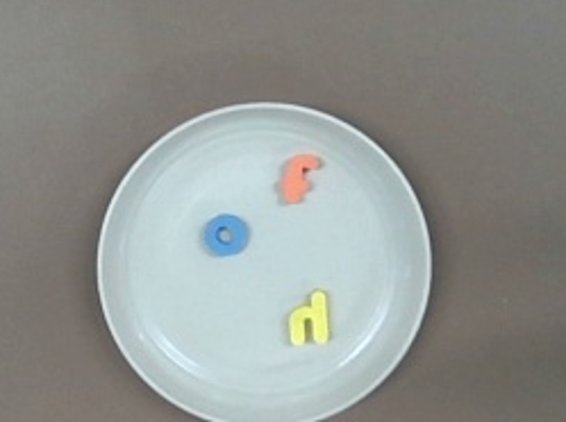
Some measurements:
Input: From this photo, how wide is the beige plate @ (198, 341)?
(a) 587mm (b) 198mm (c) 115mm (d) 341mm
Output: (b)
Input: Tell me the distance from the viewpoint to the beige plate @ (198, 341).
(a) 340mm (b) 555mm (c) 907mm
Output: (b)
